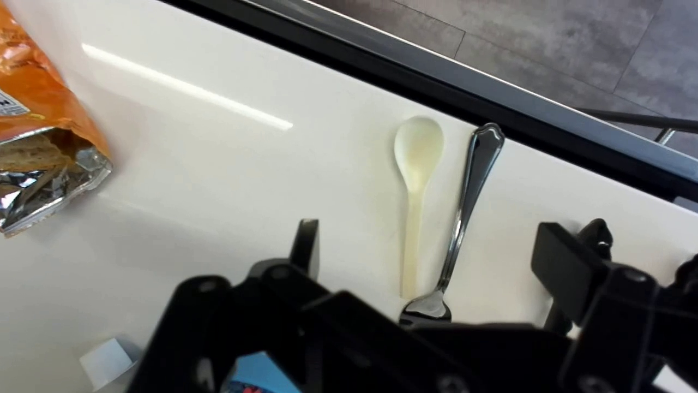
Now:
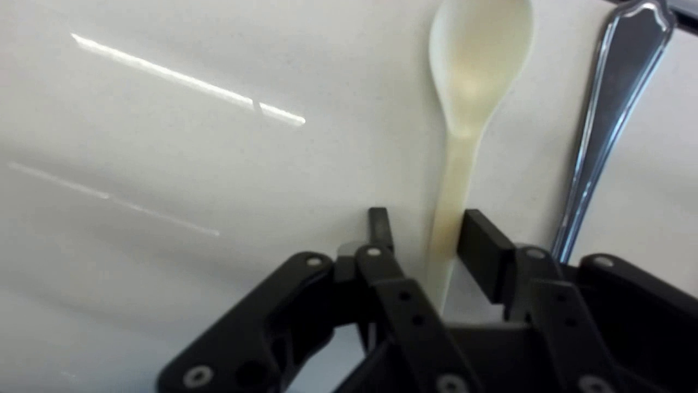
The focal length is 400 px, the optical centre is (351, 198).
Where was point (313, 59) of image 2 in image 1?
[323, 150]
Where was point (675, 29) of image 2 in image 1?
[505, 139]
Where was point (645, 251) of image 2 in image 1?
[499, 251]
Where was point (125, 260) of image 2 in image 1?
[212, 254]
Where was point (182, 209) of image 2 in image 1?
[247, 226]
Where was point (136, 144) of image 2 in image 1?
[224, 191]
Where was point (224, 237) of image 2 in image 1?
[270, 242]
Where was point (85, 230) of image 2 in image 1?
[190, 237]
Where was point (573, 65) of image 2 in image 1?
[457, 156]
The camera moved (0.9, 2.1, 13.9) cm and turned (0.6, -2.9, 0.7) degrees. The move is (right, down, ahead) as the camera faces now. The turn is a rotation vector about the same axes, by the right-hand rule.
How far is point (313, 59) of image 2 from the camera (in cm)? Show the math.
Match in image 1: (323, 150)
Lens distortion: small
With the camera's turn undone = (323, 150) rotated by (-0.6, 2.9, -0.7) degrees = (343, 155)
Parallax in y = 155 - 59 = 96 px
Pixels from centre = 155 - 198 = -43 px
Depth = (focal length × move down - pixels from centre × move ahead) / parallax = (400 × 2.1 - (-43) × 13.9) / 96 = (840 - (-597.7)) / 96 = 1437.7 / 96 = 15.0 cm
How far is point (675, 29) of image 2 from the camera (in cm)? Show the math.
Match in image 1: (505, 139)
Lens distortion: small
With the camera's turn undone = (505, 139) rotated by (-0.6, 2.9, -0.7) degrees = (528, 140)
Parallax in x = 528 - 675 = -147 px
Pixels from centre = 528 - 351 = 177 px
Depth = (focal length × move right - pixels from centre × move ahead) / parallax = (400 × 0.9 - 177 × 13.9) / (-147) = (360 - 2460.3) / (-147) = -2100.3 / (-147) = 14.3 cm
